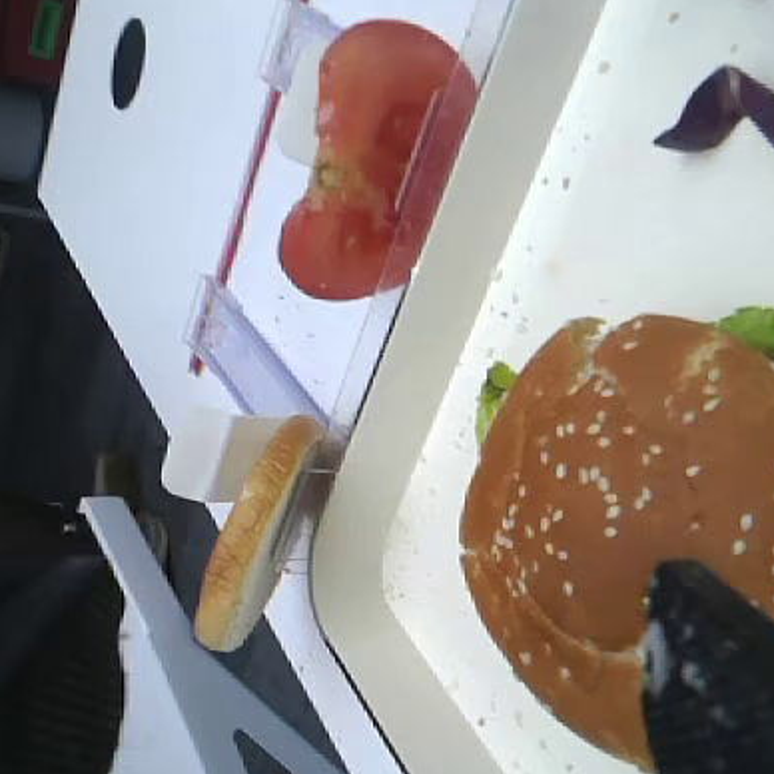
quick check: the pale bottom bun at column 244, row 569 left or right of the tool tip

left

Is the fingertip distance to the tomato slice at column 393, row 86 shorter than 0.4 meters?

yes

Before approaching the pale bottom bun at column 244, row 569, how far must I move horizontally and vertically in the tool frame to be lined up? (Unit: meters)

left: 0.043 meters, then down: 0.099 meters

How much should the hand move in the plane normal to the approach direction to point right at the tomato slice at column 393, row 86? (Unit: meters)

right: 0.004 meters, then up: 0.044 meters

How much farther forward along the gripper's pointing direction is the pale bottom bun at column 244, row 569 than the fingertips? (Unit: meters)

0.163 meters

